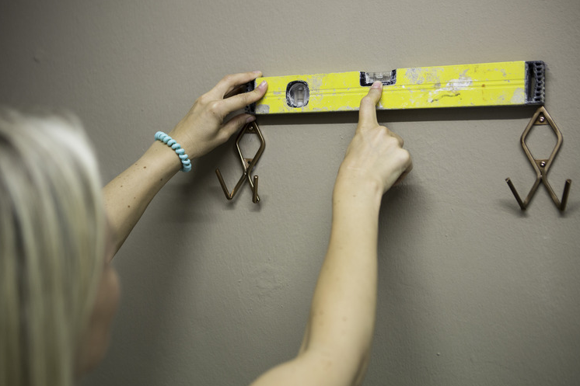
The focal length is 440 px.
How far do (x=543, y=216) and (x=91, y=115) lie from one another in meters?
1.03

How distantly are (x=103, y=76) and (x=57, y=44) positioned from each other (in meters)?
0.17

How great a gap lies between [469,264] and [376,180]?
0.27m

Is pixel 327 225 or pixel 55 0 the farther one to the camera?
pixel 55 0

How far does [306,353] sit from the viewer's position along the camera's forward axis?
554 millimetres

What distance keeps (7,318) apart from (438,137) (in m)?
0.72

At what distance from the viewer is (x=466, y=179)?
2.64ft

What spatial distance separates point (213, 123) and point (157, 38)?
12.3 inches

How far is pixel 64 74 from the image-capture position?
1.13 metres

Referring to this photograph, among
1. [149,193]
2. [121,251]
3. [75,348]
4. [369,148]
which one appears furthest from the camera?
[121,251]

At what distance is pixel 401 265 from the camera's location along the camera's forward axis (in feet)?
2.76

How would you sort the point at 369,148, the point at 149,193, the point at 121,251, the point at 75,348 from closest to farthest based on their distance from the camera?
the point at 75,348, the point at 369,148, the point at 149,193, the point at 121,251

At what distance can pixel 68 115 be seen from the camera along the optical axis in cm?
43

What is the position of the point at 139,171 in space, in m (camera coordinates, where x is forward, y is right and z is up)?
(0.86, -0.29, 0.04)

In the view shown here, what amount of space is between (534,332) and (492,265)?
135 mm

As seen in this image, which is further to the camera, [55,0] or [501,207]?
[55,0]

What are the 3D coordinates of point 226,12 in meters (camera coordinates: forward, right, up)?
(0.97, -0.14, 0.40)

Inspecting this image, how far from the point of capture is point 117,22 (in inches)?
41.9

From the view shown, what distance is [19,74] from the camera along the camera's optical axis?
1182mm

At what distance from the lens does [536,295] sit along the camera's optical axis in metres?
0.77

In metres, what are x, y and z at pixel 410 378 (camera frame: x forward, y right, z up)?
(0.84, 0.23, -0.36)

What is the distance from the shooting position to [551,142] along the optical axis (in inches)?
30.0

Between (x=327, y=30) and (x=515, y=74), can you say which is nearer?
(x=515, y=74)
